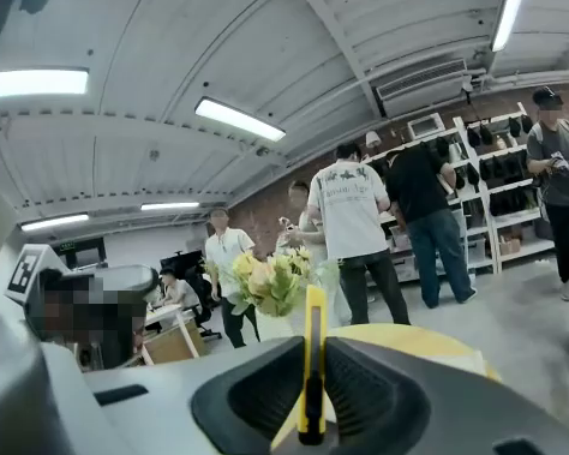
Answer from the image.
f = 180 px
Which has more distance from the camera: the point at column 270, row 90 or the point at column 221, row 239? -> The point at column 270, row 90.
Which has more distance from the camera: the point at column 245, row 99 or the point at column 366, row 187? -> The point at column 245, row 99.
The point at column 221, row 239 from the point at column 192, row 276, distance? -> 1.4 m.
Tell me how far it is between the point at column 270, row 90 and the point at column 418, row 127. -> 1.9 m.
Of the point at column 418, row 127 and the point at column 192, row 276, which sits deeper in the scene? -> The point at column 192, row 276.
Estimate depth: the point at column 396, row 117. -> 2.3 m.
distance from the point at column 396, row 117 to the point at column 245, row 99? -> 2.2 m.
